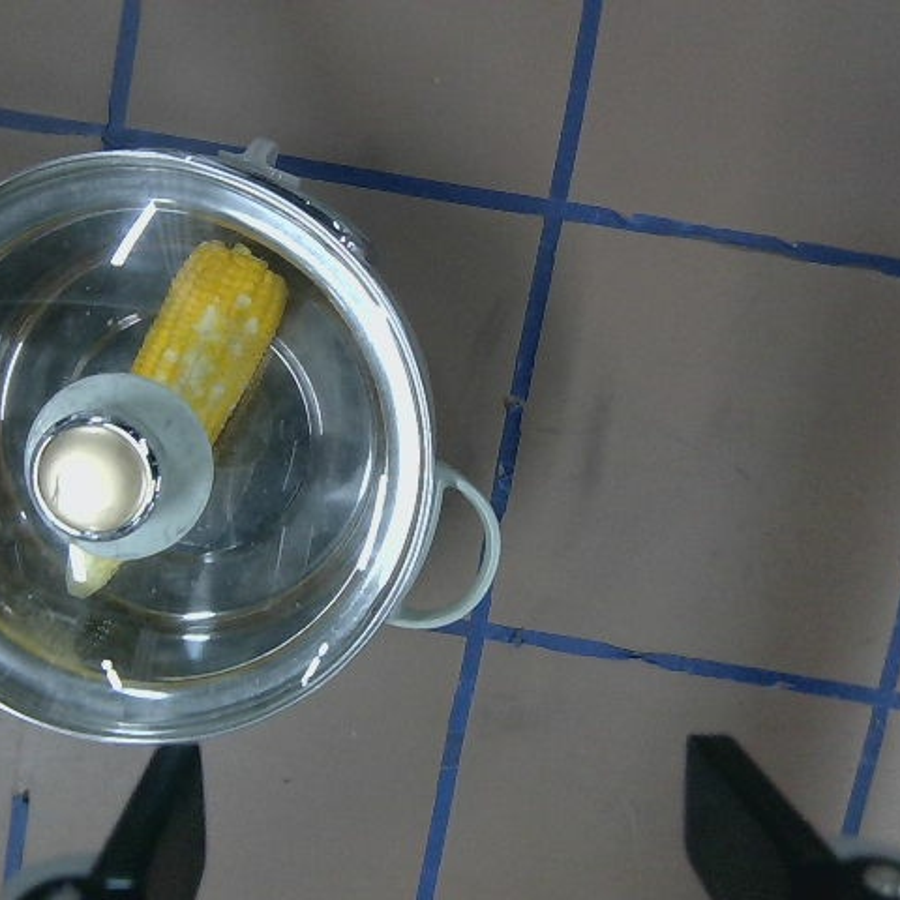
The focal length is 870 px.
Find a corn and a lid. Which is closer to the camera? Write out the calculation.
Corn: pixel (218, 317), depth ≈ 38.6 cm
Lid: pixel (169, 576), depth ≈ 44.5 cm
Depths: 38.6 < 44.5
Closer to the camera: corn
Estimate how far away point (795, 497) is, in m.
0.483
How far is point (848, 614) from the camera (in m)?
0.490
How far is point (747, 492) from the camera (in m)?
0.483
